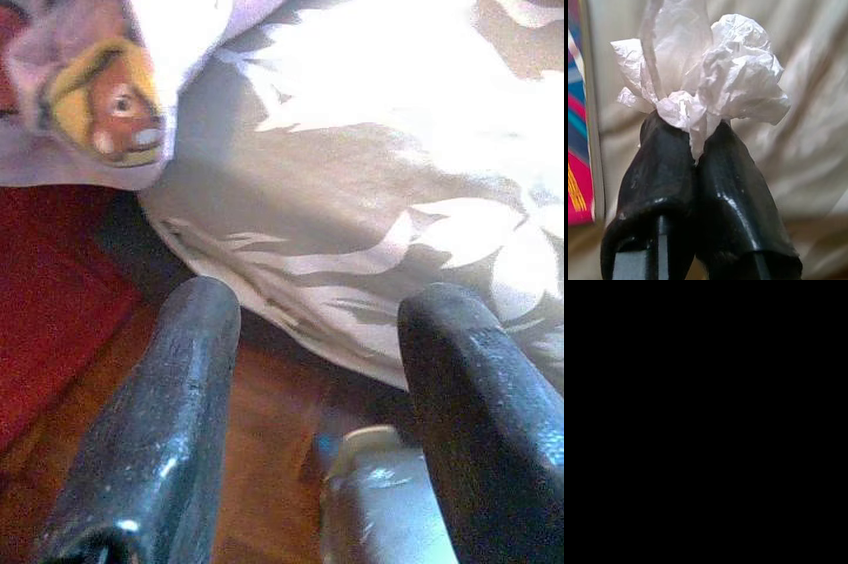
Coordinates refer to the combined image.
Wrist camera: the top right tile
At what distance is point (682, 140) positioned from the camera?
63mm

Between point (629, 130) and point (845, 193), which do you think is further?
point (845, 193)

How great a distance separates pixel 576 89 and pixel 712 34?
0.08m

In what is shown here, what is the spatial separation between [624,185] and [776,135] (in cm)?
8.8

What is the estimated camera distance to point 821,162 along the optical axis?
13.7 cm

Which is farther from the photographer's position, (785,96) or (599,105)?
(599,105)

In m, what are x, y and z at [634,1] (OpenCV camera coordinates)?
(-0.040, -0.076, 0.140)

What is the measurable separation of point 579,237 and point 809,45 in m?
0.15

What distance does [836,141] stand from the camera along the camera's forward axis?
0.14 meters

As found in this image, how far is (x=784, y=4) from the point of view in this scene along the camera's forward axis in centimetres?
14.8

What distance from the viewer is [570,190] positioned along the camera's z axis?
116mm

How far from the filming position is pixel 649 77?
85 millimetres

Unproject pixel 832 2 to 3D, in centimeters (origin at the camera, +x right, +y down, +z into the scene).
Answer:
(6.8, -7.5, 15.0)

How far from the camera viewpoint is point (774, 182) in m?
0.13

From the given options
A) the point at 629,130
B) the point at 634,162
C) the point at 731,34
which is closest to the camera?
the point at 634,162

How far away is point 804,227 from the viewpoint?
14.3cm

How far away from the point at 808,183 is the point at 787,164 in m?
0.01
